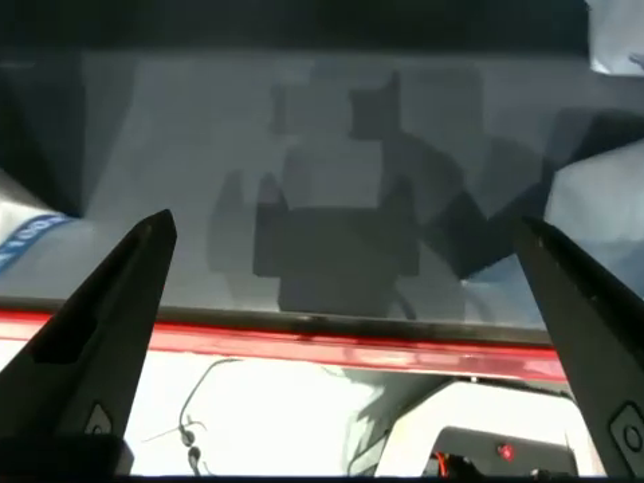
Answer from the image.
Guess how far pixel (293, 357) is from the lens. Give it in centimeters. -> 21.1
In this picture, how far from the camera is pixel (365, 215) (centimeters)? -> 21.2
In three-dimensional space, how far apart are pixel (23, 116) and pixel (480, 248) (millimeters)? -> 242
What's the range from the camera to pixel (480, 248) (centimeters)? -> 20.9
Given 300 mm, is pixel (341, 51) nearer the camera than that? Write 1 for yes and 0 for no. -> 1
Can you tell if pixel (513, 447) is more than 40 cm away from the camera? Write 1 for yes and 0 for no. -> 1
